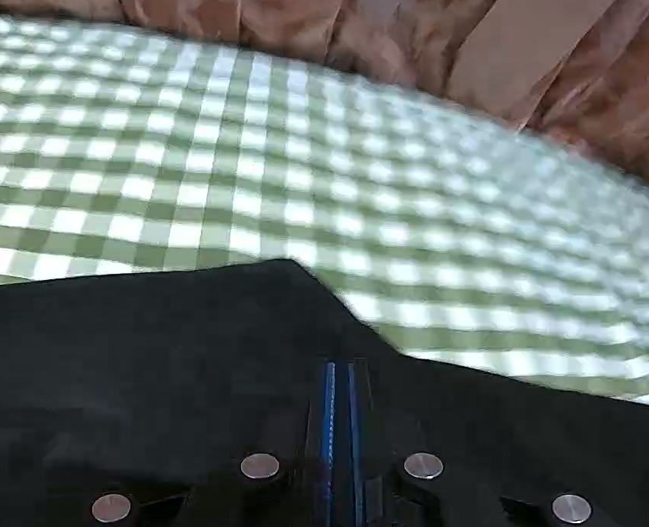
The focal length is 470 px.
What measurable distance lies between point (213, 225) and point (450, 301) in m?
0.132

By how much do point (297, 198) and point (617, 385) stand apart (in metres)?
0.233

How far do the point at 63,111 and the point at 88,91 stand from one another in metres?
0.026

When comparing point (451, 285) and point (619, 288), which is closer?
point (451, 285)

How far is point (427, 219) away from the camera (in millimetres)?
291

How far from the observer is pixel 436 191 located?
1.033ft

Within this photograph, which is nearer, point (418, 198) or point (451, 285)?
point (451, 285)

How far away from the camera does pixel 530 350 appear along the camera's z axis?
0.248 metres

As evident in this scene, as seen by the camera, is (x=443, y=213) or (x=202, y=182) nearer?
(x=202, y=182)

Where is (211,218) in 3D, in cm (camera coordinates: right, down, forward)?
(-5.7, -2.3, 23.3)

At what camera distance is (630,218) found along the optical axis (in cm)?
41.4

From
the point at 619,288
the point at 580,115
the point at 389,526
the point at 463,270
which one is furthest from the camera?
the point at 580,115

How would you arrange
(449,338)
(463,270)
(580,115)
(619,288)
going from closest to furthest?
(449,338)
(463,270)
(619,288)
(580,115)

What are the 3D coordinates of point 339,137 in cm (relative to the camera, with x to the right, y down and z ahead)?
(1.0, -8.7, 31.9)

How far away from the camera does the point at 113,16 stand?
0.336 m

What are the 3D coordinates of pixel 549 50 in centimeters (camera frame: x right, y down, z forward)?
(19.9, -19.0, 35.8)

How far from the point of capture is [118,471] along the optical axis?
11.8 centimetres

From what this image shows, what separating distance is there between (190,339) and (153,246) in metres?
0.075

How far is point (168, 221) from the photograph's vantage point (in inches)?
8.80

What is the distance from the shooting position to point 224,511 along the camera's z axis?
0.066 m

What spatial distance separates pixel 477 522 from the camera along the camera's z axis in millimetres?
61

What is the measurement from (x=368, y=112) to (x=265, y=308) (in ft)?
0.767

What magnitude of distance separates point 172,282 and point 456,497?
0.128 m
